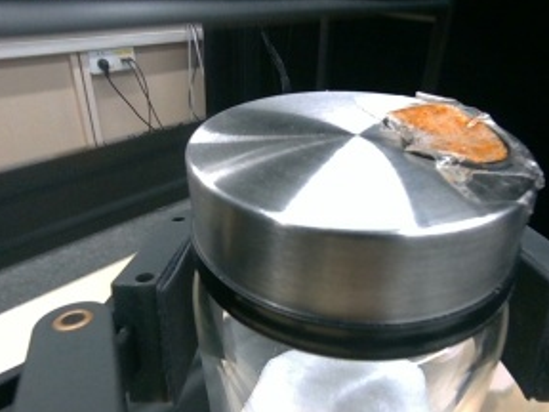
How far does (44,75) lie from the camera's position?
1.486 m

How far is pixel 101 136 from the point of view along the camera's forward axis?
5.574ft

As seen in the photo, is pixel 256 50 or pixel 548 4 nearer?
pixel 548 4

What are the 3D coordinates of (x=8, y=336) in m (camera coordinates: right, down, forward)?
(-0.275, 0.136, 0.446)

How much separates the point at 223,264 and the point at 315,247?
0.016m

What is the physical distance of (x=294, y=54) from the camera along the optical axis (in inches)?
60.65

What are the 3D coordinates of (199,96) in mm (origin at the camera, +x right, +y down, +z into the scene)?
(-344, -506, 1931)

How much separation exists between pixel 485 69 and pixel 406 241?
1210 mm

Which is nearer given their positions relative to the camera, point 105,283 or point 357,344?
point 357,344

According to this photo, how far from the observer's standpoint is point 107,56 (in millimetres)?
1597

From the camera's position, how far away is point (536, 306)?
70 mm

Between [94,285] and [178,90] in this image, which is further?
[178,90]

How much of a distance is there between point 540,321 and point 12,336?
1.661 ft

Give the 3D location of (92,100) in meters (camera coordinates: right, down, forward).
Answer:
(-0.690, -0.403, 1.615)

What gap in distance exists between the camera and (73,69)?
1538mm

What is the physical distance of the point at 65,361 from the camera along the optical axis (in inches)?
2.24

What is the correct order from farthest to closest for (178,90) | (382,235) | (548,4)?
(178,90) → (548,4) → (382,235)

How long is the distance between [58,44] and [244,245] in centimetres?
168.5

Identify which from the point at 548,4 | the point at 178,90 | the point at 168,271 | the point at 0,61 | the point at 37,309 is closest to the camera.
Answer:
the point at 168,271

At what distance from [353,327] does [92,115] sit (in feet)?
5.810

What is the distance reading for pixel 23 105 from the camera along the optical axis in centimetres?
147.7

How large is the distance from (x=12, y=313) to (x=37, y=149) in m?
1.270

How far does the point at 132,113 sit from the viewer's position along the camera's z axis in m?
1.755
